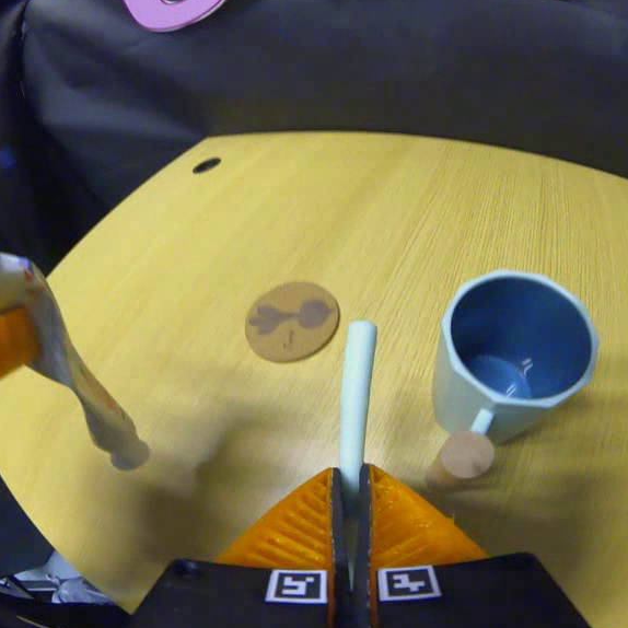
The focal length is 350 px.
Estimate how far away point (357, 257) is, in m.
0.34
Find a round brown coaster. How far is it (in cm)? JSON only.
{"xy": [292, 318], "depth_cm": 30.5}
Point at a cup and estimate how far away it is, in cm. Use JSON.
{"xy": [516, 348], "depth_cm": 22.7}
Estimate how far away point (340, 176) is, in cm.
44.3
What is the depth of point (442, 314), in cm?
28.7
